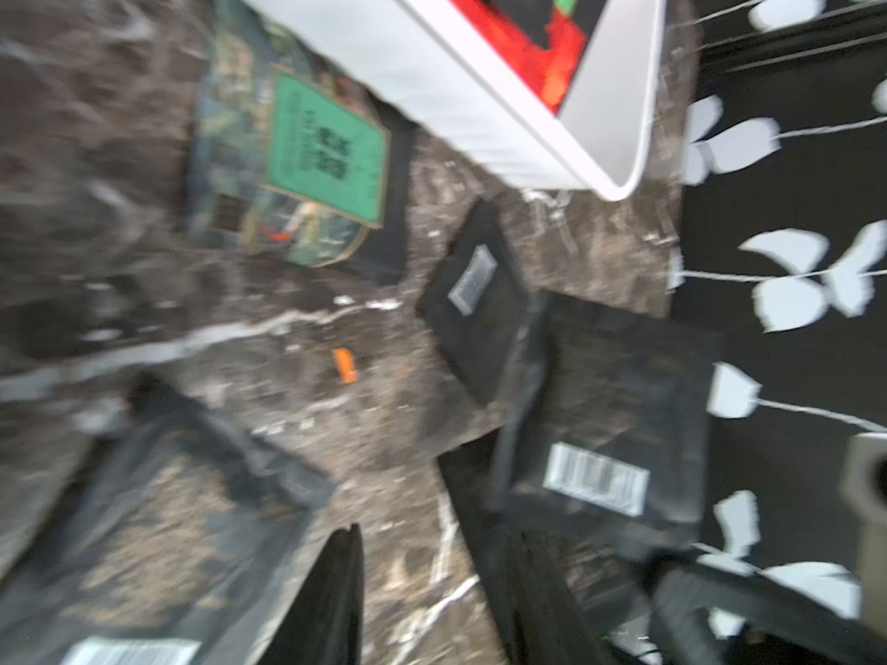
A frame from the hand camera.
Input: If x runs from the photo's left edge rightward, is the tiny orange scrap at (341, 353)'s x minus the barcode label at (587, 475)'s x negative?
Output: Yes.
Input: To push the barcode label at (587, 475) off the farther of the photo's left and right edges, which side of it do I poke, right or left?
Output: Right.
